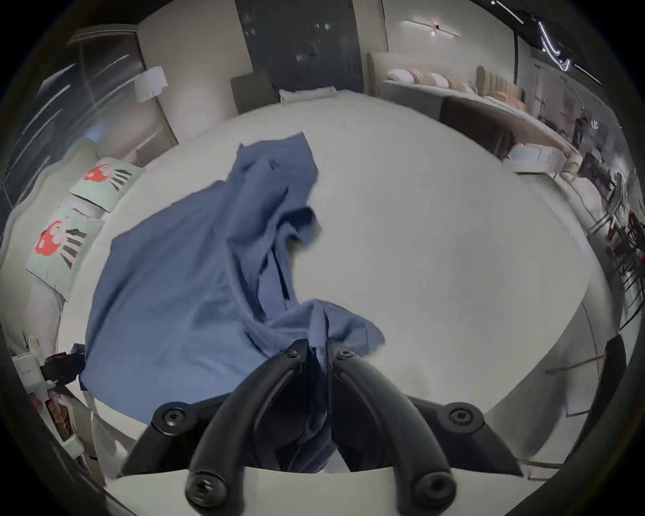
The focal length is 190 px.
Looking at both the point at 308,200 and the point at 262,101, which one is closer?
the point at 308,200

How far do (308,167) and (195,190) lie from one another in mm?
259

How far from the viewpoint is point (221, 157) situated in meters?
0.430

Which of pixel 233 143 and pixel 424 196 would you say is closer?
pixel 424 196

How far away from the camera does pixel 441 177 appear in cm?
24.6

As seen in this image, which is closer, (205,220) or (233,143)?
(205,220)

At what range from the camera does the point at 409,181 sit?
0.244 meters

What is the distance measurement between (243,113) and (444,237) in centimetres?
198.1

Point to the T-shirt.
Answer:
[181, 279]

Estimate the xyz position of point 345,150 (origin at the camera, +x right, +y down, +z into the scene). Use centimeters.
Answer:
(4.4, -20.7, 32.5)

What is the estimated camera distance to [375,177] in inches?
10.12

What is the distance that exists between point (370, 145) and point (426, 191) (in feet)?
0.569

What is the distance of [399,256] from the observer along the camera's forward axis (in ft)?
0.577

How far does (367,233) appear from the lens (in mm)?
198

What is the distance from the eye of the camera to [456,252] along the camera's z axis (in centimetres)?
16.7

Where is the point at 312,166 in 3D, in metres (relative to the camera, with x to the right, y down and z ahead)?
(-0.016, -0.153, 0.294)

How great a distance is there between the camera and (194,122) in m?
1.759

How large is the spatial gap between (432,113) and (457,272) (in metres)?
1.925
